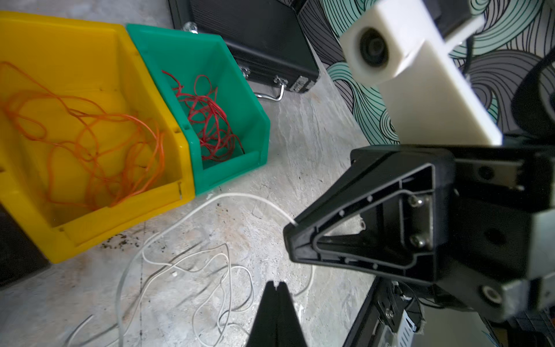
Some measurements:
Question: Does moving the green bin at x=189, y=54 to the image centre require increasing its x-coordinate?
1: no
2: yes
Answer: 2

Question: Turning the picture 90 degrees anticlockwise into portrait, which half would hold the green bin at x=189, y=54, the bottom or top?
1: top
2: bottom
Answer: 2

